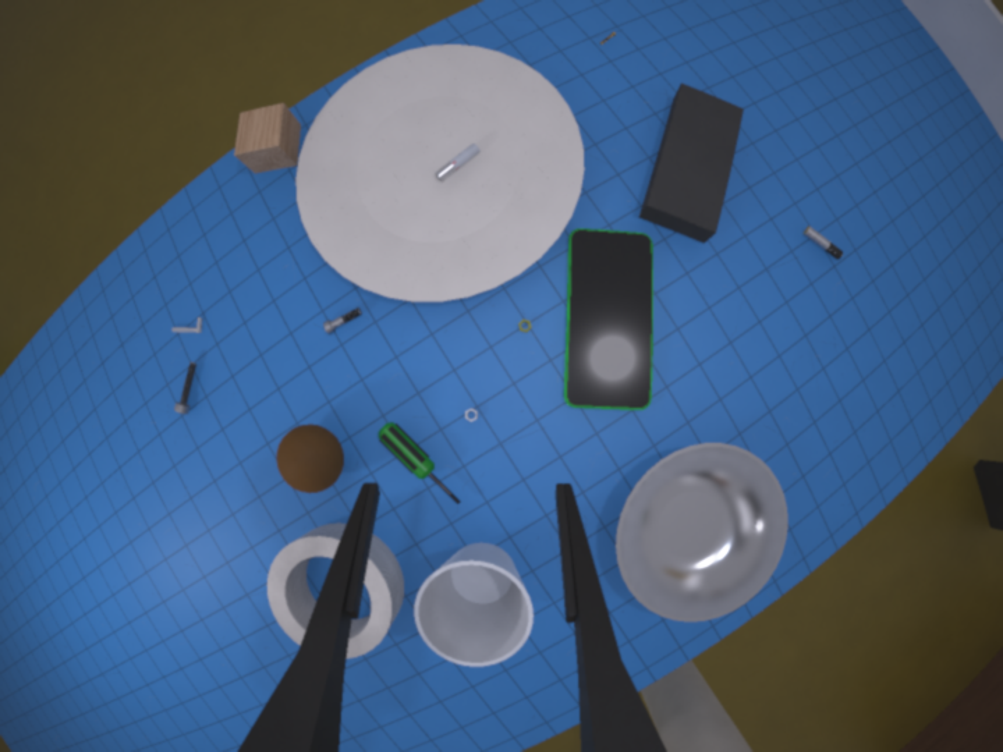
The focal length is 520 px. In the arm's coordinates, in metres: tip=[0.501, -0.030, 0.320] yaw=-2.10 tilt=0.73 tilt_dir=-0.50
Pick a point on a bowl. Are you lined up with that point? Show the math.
Bowl: pixel (701, 532)
Going straight down, the gripper lands at: (500, 430)
Error right in the image ≈ 0.173 m
Error up in the image ≈ -0.092 m
Image right, in the arm's axes = (cos(yaw), sin(yaw)) = (cos(-2.10), sin(-2.10)) = (-0.505, -0.863)
Image up, in the arm's axes = (-sin(yaw), cos(yaw)) = (0.863, -0.505)
Move = error right · image right + error up · image up = 0.173 · (-0.505, -0.863) + (-0.092) · (0.863, -0.505) = (-0.167, -0.103) m
Goal = tip + move = (0.501, -0.030) + (-0.167, -0.103) = (0.334, -0.133) m
Length of the move = √((-0.167)² + (-0.103)²) = 0.196 m
Lined up (within 0.02 m)? 0.196 ≥ 0.02, so no
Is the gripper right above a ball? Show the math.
Ball: pixel (309, 458)
Going straight down, the gripper lands at: (500, 430)
Error right in the image ≈ -0.143 m
Error up in the image ≈ -0.020 m
Image right, in the arm's axes = (cos(yaw), sin(yaw)) = (cos(-2.10), sin(-2.10)) = (-0.505, -0.863)
Image up, in the arm's axes = (-sin(yaw), cos(yaw)) = (0.863, -0.505)
Move = error right · image right + error up · image up = -0.143 · (-0.505, -0.863) + (-0.020) · (0.863, -0.505) = (0.055, 0.134) m
Goal = tip + move = (0.501, -0.030) + (0.055, 0.134) = (0.556, 0.104) m
Length of the move = √(0.055² + 0.134²) = 0.145 m
Lined up (within 0.02 m)? 0.145 ≥ 0.02, so no
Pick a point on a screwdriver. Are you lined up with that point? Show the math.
Screwdriver: pixel (410, 454)
Going straight down, the gripper lands at: (500, 430)
Error right in the image ≈ -0.071 m
Error up in the image ≈ -0.019 m
Image right, in the arm's axes = (cos(yaw), sin(yaw)) = (cos(-2.10), sin(-2.10)) = (-0.505, -0.863)
Image up, in the arm's axes = (-sin(yaw), cos(yaw)) = (0.863, -0.505)
Move = error right · image right + error up · image up = -0.071 · (-0.505, -0.863) + (-0.019) · (0.863, -0.505) = (0.019, 0.071) m
Goal = tip + move = (0.501, -0.030) + (0.019, 0.071) = (0.520, 0.041) m
Length of the move = √(0.019² + 0.071²) = 0.073 m
Lined up (within 0.02 m)? 0.073 ≥ 0.02, so no
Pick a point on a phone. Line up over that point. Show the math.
Phone: pixel (609, 320)
Going straight down, the gripper lands at: (500, 430)
Error right in the image ≈ 0.091 m
Error up in the image ≈ 0.089 m
Image right, in the arm's axes = (cos(yaw), sin(yaw)) = (cos(-2.10), sin(-2.10)) = (-0.505, -0.863)
Image up, in the arm's axes = (-sin(yaw), cos(yaw)) = (0.863, -0.505)
Move = error right · image right + error up · image up = 0.091 · (-0.505, -0.863) + 0.089 · (0.863, -0.505) = (0.031, -0.123) m
Goal = tip + move = (0.501, -0.030) + (0.031, -0.123) = (0.532, -0.153) m
Length of the move = √(0.031² + (-0.123)²) = 0.127 m
Lined up to begin with (within 0.02 m)? 0.127 ≥ 0.02, so no
